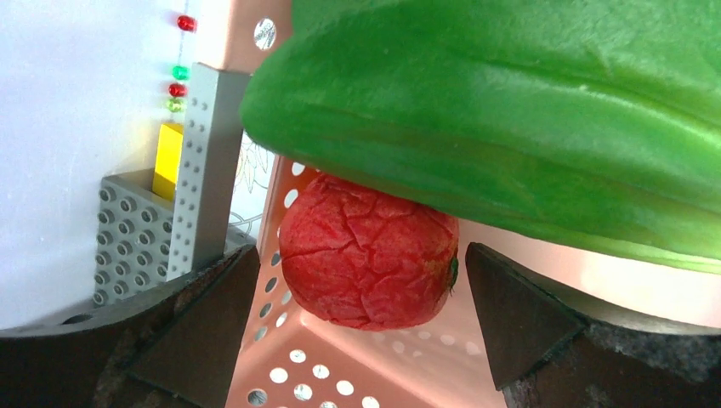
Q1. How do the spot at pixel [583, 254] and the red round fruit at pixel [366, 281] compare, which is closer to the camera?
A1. The red round fruit at pixel [366, 281]

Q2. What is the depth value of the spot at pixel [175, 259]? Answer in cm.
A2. 12.2cm

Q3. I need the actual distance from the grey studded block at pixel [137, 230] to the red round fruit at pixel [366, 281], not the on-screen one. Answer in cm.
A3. 18.2cm

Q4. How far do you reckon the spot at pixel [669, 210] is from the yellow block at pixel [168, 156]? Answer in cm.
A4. 25.0cm

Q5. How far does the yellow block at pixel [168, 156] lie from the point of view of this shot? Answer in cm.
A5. 23.5cm

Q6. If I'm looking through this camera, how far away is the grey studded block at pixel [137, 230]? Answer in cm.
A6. 22.6cm

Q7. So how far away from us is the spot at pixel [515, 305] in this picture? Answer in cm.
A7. 10.3cm

